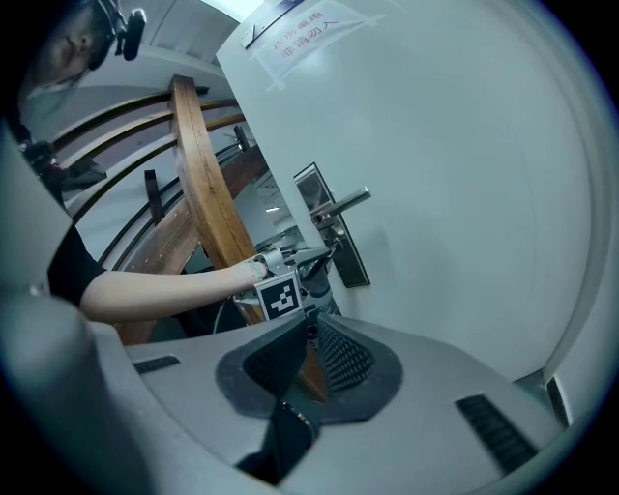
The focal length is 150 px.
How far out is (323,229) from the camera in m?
0.367

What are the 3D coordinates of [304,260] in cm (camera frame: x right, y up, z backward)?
(-1.2, -2.7, -26.1)

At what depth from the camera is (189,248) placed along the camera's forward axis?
520mm

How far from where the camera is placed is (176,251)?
47.4 centimetres

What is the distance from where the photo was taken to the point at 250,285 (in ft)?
0.682

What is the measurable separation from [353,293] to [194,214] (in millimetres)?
692

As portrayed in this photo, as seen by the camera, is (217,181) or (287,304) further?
(217,181)

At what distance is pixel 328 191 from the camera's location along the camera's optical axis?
328mm

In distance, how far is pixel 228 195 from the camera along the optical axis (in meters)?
0.582

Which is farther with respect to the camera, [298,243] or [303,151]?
[298,243]

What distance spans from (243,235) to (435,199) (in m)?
0.646

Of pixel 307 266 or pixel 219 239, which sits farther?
pixel 219 239

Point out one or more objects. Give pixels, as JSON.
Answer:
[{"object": "door", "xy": [465, 192]}]

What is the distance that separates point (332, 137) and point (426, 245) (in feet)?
1.019

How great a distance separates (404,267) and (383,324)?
0.199 metres

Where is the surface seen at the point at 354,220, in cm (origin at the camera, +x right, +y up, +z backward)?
(10.1, 5.7, -32.6)

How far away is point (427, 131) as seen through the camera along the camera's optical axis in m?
0.190

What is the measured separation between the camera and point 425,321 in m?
0.310
